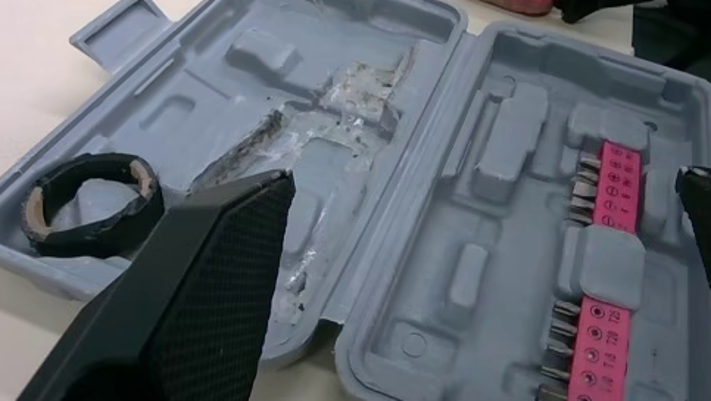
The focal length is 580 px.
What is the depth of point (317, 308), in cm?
18.3
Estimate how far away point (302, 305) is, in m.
0.190
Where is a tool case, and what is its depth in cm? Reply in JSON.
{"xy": [433, 140], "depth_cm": 23.5}
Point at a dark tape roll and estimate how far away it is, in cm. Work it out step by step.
Location: (122, 232)
Edge pixels: (24, 205), (162, 205)
Size in pixels = 162 − 24 = 138 px
True size ≈ 4.4 cm
Distance = focal length × true size ÷ size in pixels = 580 × 4.4 ÷ 138 = 18.5 cm
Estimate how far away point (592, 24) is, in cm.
34.8
